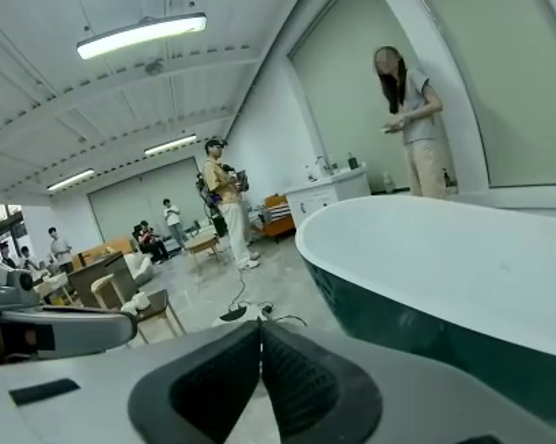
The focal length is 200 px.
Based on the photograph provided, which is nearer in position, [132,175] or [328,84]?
[328,84]

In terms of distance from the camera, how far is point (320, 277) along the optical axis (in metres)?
0.67

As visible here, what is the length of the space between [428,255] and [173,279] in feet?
11.08

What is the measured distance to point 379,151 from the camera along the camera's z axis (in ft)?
6.50

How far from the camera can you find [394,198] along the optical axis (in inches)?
38.87

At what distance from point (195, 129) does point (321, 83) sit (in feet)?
10.82

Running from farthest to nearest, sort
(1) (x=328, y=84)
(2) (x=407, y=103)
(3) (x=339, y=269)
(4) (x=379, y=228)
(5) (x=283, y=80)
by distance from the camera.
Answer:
(5) (x=283, y=80), (1) (x=328, y=84), (2) (x=407, y=103), (4) (x=379, y=228), (3) (x=339, y=269)

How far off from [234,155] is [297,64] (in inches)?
132.77

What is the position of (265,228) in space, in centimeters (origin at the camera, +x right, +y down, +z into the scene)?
(-19.1, 10.8, 321.7)

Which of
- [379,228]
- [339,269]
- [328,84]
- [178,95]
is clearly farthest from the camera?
[178,95]

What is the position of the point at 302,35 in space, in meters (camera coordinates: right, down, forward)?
(0.356, -2.363, 2.072)

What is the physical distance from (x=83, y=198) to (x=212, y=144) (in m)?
4.44

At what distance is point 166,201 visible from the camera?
15.580 ft

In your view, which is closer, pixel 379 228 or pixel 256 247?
pixel 379 228

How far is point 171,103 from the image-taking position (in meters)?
3.12

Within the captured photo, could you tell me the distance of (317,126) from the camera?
262.8cm

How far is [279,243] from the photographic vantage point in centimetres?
324.6

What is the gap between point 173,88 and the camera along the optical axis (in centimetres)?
268.9

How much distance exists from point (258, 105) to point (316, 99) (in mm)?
1374

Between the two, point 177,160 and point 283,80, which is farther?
point 177,160

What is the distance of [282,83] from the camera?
2.60 meters

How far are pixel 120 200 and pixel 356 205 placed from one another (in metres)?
5.57

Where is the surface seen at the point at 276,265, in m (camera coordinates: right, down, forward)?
(-0.013, 0.515, 2.400)
